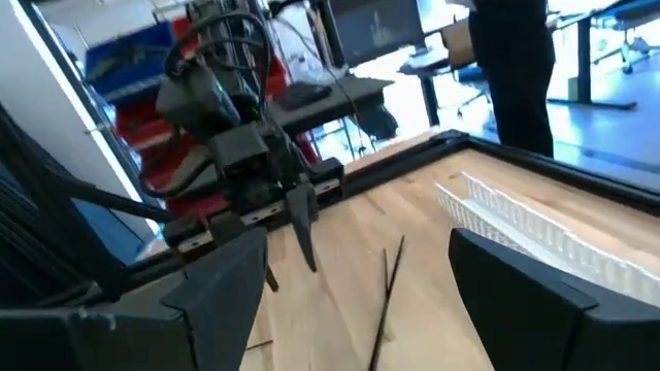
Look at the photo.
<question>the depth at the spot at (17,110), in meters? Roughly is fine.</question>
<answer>The spot at (17,110) sits about 2.46m away.</answer>
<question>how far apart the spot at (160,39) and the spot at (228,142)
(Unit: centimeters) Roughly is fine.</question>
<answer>About 209cm.</answer>
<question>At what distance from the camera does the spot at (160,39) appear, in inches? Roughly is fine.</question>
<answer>77in, roughly.</answer>
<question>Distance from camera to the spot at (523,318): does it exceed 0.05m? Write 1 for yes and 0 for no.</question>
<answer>1</answer>
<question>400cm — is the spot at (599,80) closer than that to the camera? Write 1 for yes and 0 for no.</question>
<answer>1</answer>
